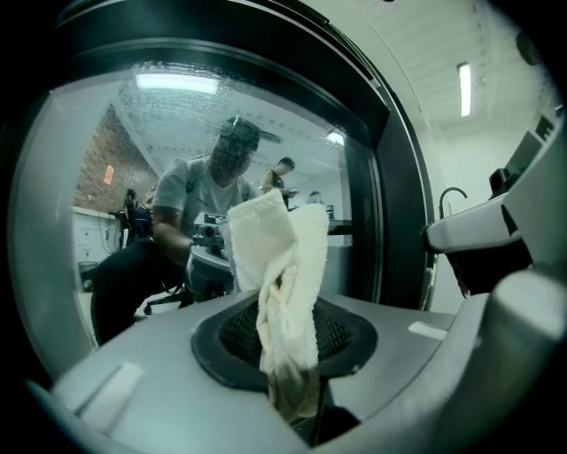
<question>If I drew a straight line from the point at <292, 250> to the point at <289, 225>, how long would it be?
A. 1.8 cm
B. 0.8 cm
C. 0.4 cm
D. 4.0 cm</question>
<answer>A</answer>
<question>what's the real distance the point at <306, 303> to the point at <311, 326></question>
<answer>2.2 cm.</answer>
<question>What is the Euclidean distance between the point at <254, 307> and the point at <240, 308>?</question>
<answer>1.6 cm.</answer>
<question>What distance separates the point at <306, 303> from the camera?
A. 24.1 cm
B. 8.2 cm
C. 14.0 cm</question>
<answer>B</answer>
<question>What depth does the camera see the point at <292, 250> at?
A. 9.6 cm
B. 14.4 cm</question>
<answer>A</answer>
<question>What's the z-distance of the point at <289, 225> from the camera?
A. 6.6 cm
B. 14.9 cm
C. 9.9 cm</question>
<answer>C</answer>
<question>So how far away from us is the point at <254, 307> in this picture?
A. 5.4 cm
B. 2.1 cm
C. 3.4 cm
D. 8.7 cm</question>
<answer>D</answer>
